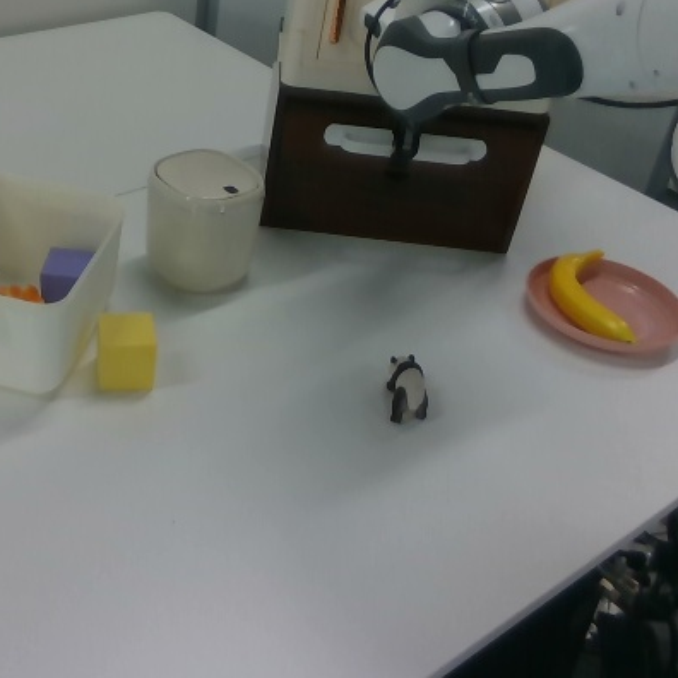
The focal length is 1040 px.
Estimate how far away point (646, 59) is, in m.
0.796
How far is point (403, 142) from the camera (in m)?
1.223
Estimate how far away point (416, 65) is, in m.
0.981
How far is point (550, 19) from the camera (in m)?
0.856
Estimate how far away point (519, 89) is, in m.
0.889
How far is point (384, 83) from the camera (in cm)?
102.4
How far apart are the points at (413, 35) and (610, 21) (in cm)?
20.8
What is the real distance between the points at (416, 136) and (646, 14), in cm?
48.5
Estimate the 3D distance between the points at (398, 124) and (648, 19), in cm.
48.0
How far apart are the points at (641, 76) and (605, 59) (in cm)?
3.1
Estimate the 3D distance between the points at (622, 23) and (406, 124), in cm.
42.2
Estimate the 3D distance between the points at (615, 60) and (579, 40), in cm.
3.3
